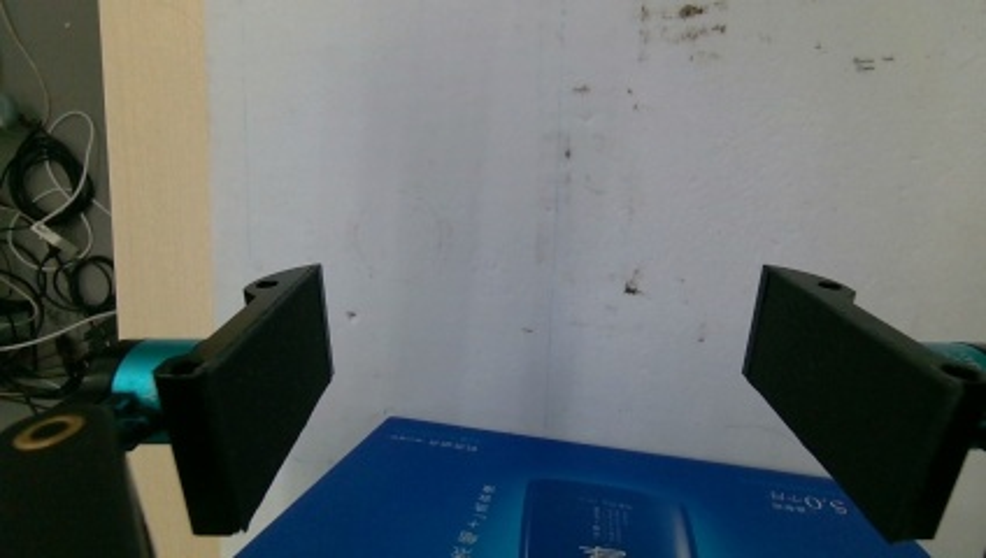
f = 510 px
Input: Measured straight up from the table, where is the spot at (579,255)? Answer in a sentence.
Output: It's 0.0 inches up.
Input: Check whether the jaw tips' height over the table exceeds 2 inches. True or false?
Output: True
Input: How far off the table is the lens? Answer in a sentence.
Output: The camera is at 10.3 inches.
